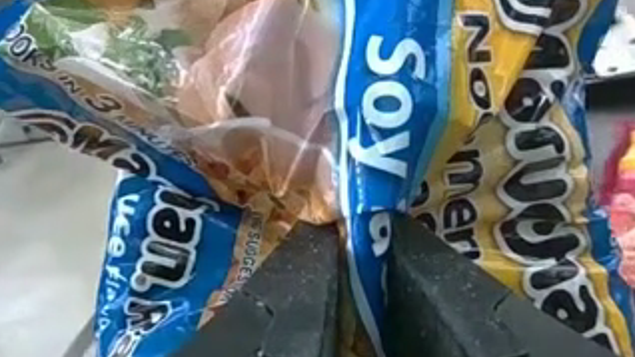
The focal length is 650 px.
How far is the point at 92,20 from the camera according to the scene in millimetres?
112

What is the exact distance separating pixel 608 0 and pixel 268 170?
0.066 meters

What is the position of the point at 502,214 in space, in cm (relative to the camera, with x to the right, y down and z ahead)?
(3.2, 0.6, 11.4)

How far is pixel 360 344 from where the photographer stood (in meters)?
0.097

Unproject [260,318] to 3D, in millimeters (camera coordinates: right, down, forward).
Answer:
(-6, 14, 69)

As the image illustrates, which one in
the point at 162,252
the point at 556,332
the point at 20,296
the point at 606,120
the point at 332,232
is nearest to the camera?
the point at 556,332

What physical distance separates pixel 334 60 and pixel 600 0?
4.9 cm

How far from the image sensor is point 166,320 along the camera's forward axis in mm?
123

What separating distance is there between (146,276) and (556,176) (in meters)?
0.078

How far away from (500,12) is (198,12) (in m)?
0.052

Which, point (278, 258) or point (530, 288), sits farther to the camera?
point (530, 288)

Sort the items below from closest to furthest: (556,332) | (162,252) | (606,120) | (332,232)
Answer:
(556,332) < (332,232) < (162,252) < (606,120)

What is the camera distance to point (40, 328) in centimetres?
200.7

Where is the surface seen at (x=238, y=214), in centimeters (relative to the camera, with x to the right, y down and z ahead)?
(-1.5, 0.7, 12.4)

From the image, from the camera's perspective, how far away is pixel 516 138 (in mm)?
111

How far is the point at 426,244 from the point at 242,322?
0.108 ft

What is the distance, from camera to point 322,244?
3.58 inches

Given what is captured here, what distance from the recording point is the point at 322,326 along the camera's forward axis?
68 mm

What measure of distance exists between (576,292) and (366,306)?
0.043 metres

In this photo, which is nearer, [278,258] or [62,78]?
[278,258]

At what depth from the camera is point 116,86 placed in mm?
110

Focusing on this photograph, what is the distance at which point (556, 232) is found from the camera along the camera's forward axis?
0.116m

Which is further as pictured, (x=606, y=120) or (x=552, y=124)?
(x=606, y=120)
